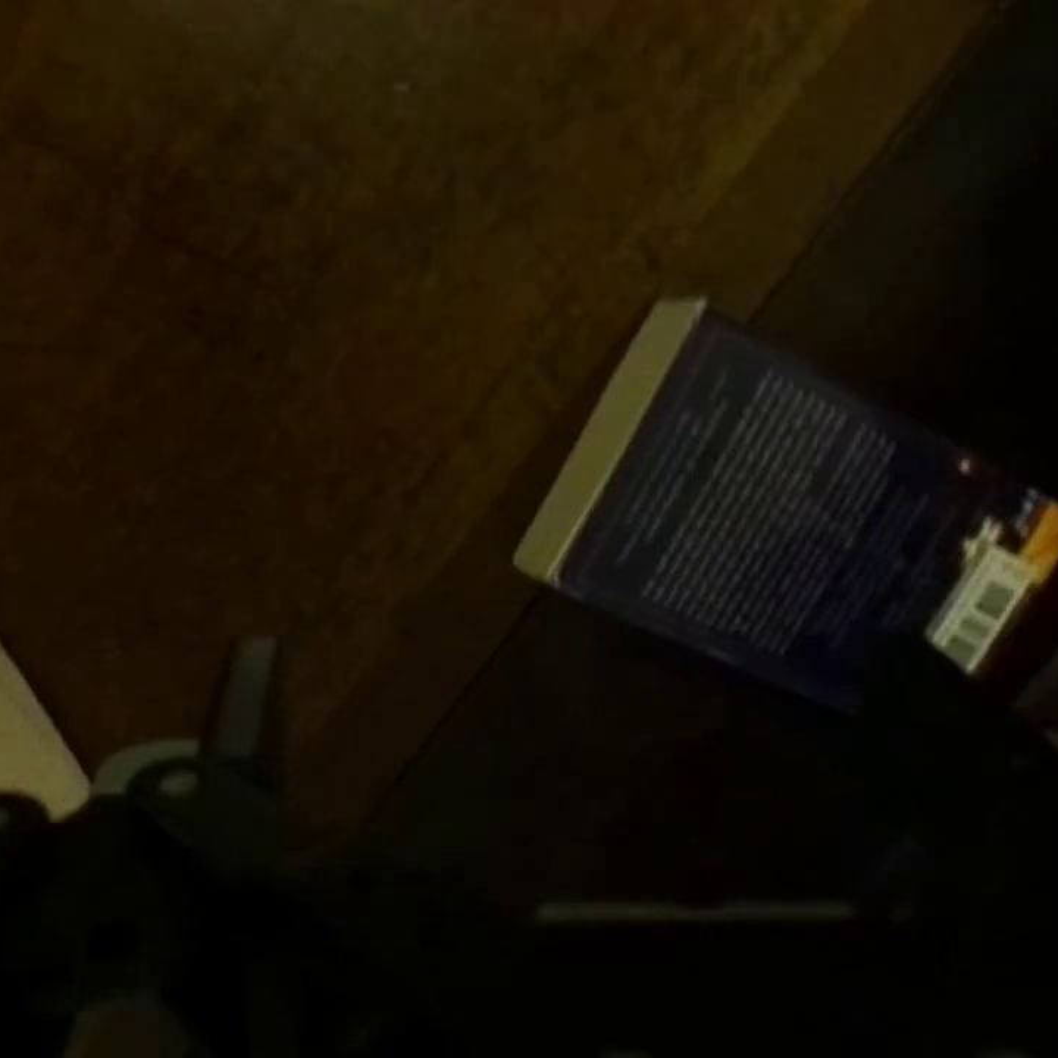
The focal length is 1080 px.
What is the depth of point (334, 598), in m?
0.38
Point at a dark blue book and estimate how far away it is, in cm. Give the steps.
Position in the image: (767, 500)
Edge pixels: (721, 662), (866, 400)
Size in pixels = √((866 - 721)² + (662 - 400)²) = 299 px
Real size ≈ 10.0 cm
Depth = focal length · real size / size in pixels = 1080 · 10.0 / 299 = 36.1 cm
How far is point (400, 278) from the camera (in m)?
0.35
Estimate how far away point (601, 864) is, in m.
0.44
